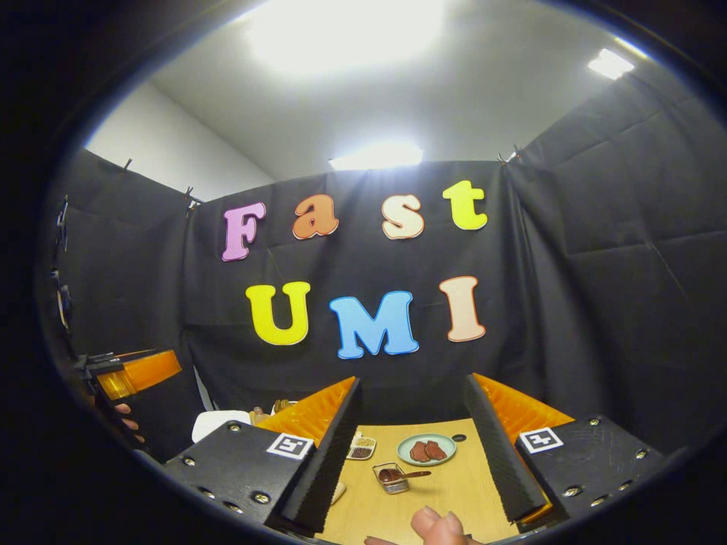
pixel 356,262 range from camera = 1036 mm
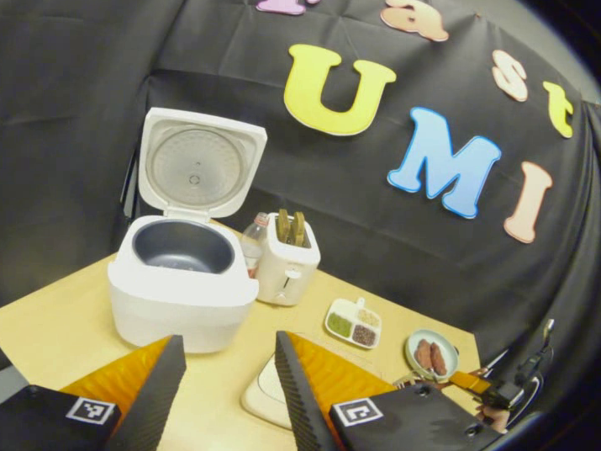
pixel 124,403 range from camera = 61 mm
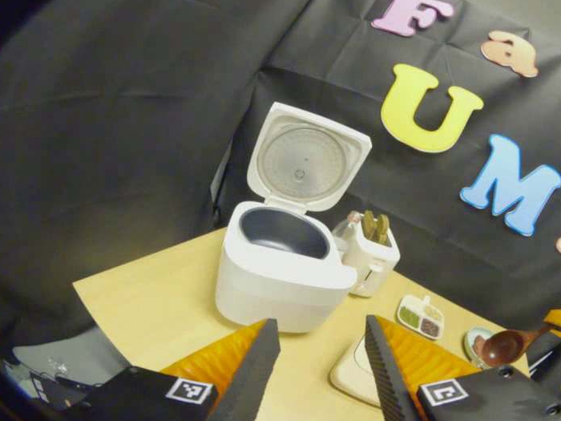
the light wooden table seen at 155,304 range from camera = 457 mm
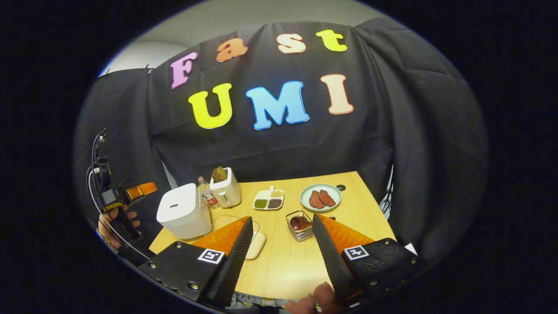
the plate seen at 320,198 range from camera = 618 mm
